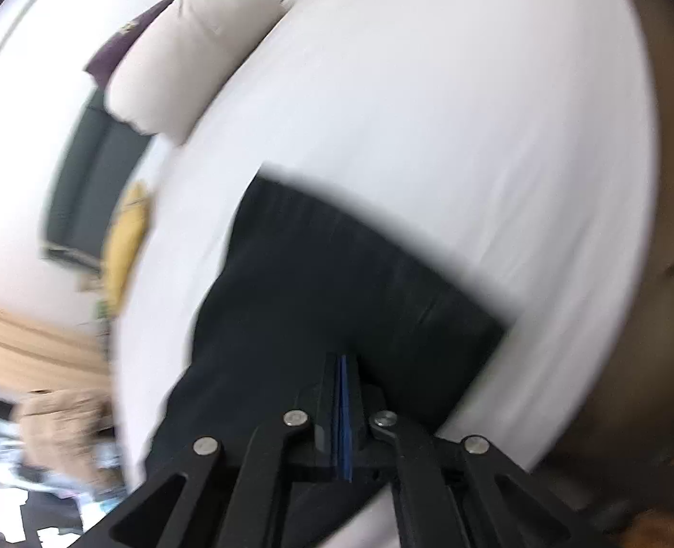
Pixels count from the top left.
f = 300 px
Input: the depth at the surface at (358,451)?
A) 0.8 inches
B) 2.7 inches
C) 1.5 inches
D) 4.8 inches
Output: B
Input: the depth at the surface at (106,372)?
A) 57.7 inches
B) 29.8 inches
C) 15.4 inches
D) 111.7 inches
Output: A
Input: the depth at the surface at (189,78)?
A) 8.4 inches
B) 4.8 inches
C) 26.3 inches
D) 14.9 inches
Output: C
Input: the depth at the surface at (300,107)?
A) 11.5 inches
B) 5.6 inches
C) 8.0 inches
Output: A
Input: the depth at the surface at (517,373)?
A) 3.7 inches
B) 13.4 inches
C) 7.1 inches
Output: A
